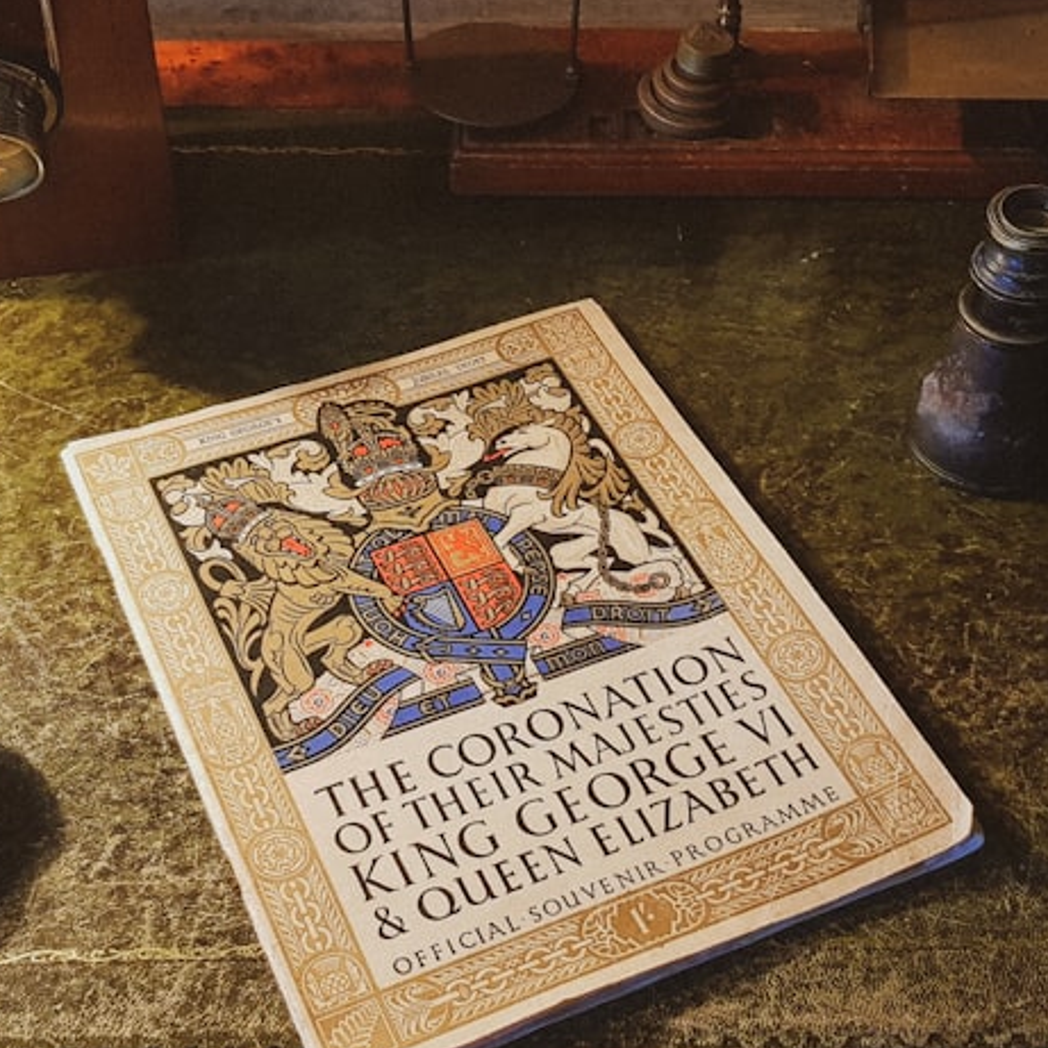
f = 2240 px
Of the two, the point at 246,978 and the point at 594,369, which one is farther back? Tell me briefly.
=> Looks like the point at 594,369.
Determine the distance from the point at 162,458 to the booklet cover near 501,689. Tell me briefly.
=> Estimated: 148 millimetres.
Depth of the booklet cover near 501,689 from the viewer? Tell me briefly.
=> Estimated at 668 millimetres.
